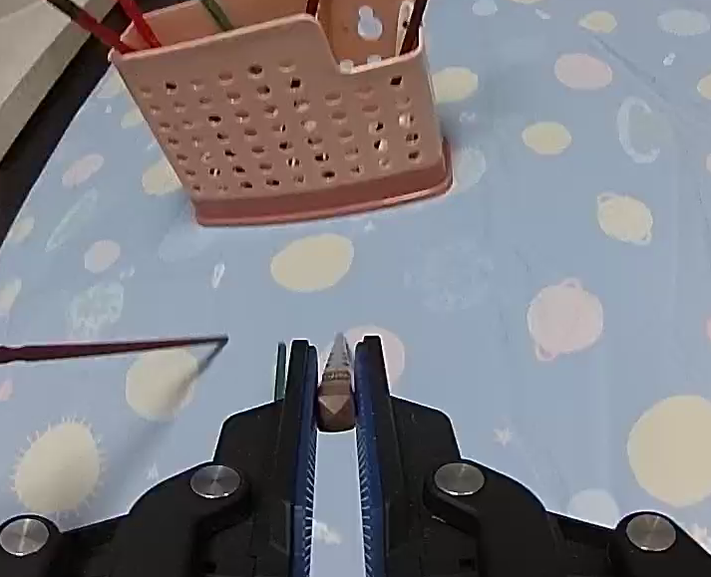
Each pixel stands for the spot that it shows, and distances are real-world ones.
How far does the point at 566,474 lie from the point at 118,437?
244 mm

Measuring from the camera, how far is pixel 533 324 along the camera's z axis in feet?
1.039

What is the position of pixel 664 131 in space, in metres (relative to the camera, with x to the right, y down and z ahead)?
(0.212, -0.102, 0.375)

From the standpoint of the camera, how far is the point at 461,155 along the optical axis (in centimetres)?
40.9

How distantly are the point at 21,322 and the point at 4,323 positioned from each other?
0.019m

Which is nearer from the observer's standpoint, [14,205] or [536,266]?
[536,266]

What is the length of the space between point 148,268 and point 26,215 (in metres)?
0.188

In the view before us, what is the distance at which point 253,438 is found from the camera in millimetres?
92

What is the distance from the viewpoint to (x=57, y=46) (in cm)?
66.1

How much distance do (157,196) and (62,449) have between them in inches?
8.51

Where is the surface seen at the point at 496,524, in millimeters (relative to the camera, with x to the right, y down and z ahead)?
(17, 29, 70)

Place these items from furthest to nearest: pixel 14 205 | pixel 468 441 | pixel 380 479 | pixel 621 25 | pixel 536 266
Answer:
pixel 14 205, pixel 621 25, pixel 536 266, pixel 468 441, pixel 380 479

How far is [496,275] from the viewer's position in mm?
342

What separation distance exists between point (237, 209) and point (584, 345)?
0.807 ft

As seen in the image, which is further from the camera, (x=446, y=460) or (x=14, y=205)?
(x=14, y=205)

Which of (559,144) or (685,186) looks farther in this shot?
(559,144)

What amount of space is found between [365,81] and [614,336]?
19.3cm

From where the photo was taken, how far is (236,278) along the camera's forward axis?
39.2 cm

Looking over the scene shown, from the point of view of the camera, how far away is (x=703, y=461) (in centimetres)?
24.4

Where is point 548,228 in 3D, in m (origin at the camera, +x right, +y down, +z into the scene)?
(0.114, -0.033, 0.351)

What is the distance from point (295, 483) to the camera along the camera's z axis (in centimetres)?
8.2

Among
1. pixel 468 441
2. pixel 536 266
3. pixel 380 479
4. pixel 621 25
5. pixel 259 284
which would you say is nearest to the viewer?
pixel 380 479

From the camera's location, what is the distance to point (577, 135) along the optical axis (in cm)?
39.2
